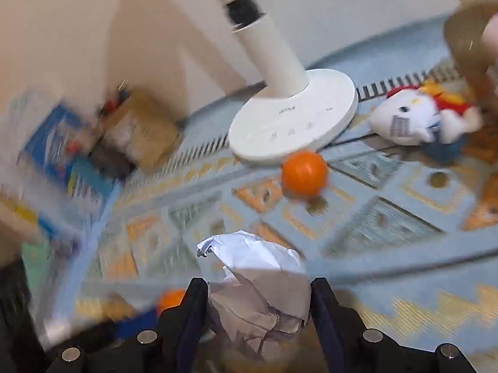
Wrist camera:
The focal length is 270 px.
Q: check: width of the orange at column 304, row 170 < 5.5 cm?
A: yes
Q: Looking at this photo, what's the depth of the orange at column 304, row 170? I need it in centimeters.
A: 19.8 cm
